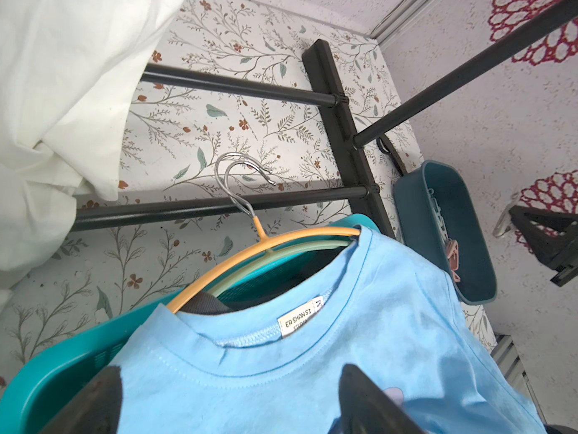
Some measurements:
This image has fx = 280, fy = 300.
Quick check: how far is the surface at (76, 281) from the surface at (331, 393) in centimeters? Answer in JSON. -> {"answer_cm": 22.8}
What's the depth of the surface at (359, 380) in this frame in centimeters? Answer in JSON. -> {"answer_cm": 8.7}
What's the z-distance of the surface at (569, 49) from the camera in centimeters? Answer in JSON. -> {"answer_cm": 61.2}
